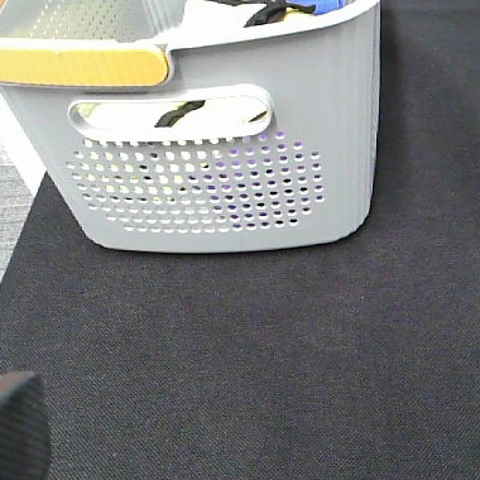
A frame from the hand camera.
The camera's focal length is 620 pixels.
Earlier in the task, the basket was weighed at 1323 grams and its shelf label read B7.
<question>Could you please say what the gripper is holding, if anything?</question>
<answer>Nothing visible</answer>
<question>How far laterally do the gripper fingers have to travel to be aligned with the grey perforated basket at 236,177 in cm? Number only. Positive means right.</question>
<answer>-3.4</answer>
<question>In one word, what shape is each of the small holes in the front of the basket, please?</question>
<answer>Round</answer>
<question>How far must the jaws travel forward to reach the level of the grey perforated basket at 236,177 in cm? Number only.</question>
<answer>29.2</answer>
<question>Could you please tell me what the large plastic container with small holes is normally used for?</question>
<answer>Storing or carrying items</answer>
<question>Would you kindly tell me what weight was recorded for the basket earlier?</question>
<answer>1323 grams</answer>
